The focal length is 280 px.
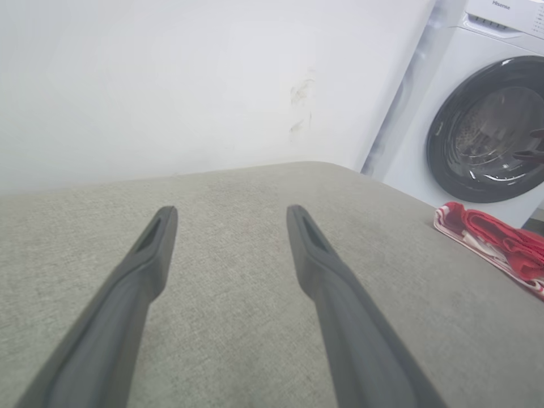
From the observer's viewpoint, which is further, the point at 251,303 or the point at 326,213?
the point at 326,213

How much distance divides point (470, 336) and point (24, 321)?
0.310 meters

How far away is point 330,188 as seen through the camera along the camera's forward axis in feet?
1.481

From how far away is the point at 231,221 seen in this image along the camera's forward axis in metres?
0.287

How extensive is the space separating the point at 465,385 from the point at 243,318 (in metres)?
0.152

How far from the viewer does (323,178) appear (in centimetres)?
49.4

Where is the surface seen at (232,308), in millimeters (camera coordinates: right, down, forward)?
(-27, 70, 188)

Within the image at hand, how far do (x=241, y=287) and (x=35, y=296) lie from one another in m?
0.131

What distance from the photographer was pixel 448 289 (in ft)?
0.918

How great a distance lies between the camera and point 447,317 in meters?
0.245

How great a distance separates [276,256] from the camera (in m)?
0.251

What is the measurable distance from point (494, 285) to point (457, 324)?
10.9 cm

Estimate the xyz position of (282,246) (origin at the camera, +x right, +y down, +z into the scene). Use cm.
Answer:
(1.0, 4.0, 26.7)

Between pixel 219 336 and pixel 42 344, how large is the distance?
3.68 inches

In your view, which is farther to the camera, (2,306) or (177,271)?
(177,271)

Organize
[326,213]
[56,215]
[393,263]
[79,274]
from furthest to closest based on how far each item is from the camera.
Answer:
[326,213], [393,263], [56,215], [79,274]

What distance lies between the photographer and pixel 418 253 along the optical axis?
1.085 ft

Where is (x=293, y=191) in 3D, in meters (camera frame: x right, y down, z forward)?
(0.031, -0.019, 0.407)

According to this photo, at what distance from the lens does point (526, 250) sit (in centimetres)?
32.3

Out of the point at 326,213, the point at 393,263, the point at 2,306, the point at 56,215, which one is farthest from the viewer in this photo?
the point at 326,213

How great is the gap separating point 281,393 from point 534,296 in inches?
12.50

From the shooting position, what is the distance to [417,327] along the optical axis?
0.224 meters
